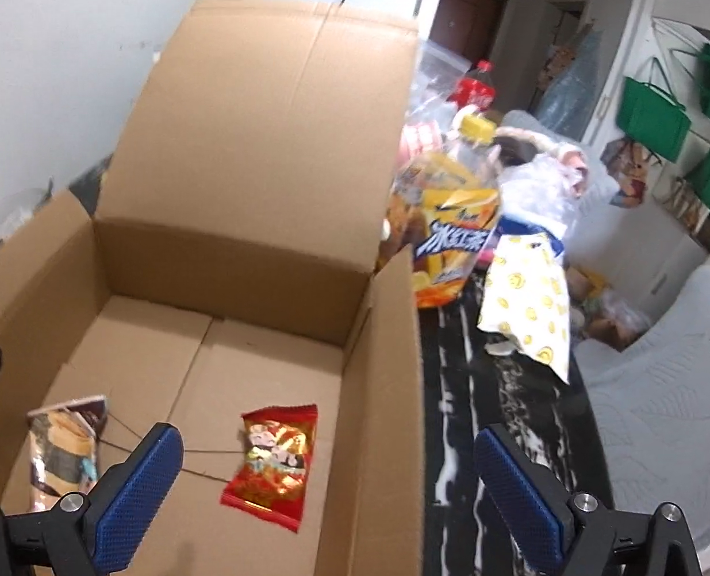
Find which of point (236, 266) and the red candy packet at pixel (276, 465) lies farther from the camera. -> point (236, 266)
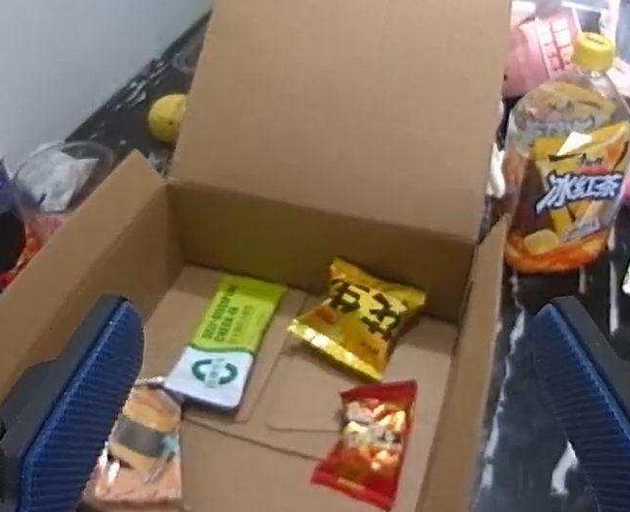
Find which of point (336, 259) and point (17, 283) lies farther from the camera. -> point (336, 259)
